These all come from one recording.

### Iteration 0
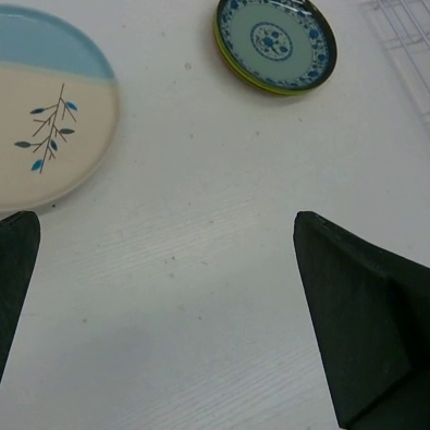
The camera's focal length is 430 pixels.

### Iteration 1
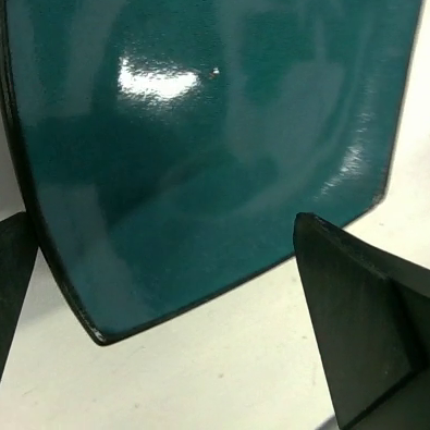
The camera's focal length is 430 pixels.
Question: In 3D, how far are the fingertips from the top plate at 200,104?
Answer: approximately 0.052 m

